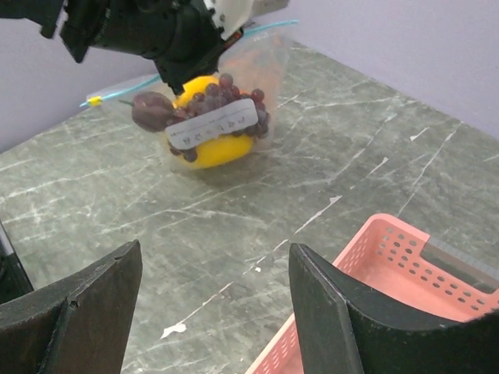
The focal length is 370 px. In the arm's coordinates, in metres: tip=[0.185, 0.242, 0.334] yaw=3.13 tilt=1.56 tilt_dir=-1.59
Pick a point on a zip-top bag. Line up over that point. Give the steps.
Zip-top bag: at (220, 120)
Going straight down, the gripper lands: below the picture
Error right in the picture ~ -0.029 m
Error up in the picture ~ 0.326 m
Picture right, in the arm's axes = (cos(yaw), sin(yaw)) = (cos(3.13), sin(3.13)) = (-1.000, 0.012)
Picture up, in the arm's axes = (-sin(yaw), cos(yaw)) = (-0.012, -1.000)
Move = error right * picture right + error up * picture up = -0.029 * (-1.000, 0.012) + 0.326 * (-0.012, -1.000) = (0.025, -0.326) m
Goal = tip + move = (0.185, 0.242) + (0.025, -0.326) = (0.210, -0.084) m
Distance to move = sqrt(0.025**2 + (-0.326)**2) = 0.327 m
Lined up already (within 0.02 m)? 0.327 >= 0.02, so no
